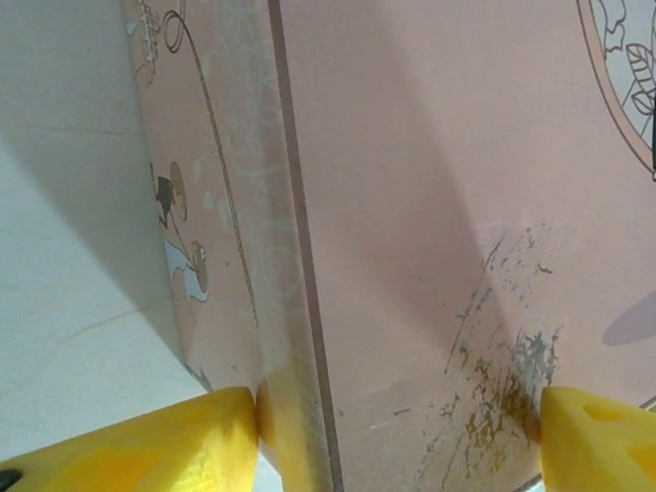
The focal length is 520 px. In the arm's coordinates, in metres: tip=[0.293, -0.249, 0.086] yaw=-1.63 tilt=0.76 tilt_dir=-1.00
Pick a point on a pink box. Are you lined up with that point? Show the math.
Pink box: pixel (493, 168)
Where the gripper would land if it went straight down: (395, 414)
Error right in the picture ≈ 0.006 m
Error up in the picture ≈ 0.043 m
Picture right, in the arm's axes = (cos(yaw), sin(yaw)) = (cos(-1.63), sin(-1.63)) = (-0.059, -0.998)
Picture up, in the arm's axes = (-sin(yaw), cos(yaw)) = (0.998, -0.059)
Move = error right × picture right + error up × picture up = 0.006 × (-0.059, -0.998) + 0.043 × (0.998, -0.059) = (0.043, -0.009) m
Target = tip + move = (0.293, -0.249) + (0.043, -0.009) = (0.336, -0.258) m
Distance to move = √(0.043² + (-0.009)²) = 0.044 m
Lined up (within 0.02 m)? 0.044 ≥ 0.02, so no
